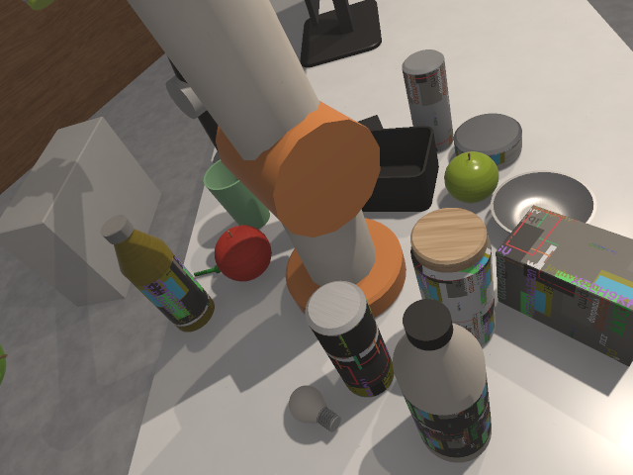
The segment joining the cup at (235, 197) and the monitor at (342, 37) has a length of 20.8 in.
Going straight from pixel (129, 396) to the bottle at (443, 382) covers 50.6 in.
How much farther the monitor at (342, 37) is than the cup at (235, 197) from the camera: 13.7 in.
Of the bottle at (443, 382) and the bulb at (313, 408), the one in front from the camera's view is the bottle.
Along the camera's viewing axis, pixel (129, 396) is 53.6 in out.
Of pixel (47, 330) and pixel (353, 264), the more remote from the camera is pixel (47, 330).
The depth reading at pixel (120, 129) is 99.3 in.
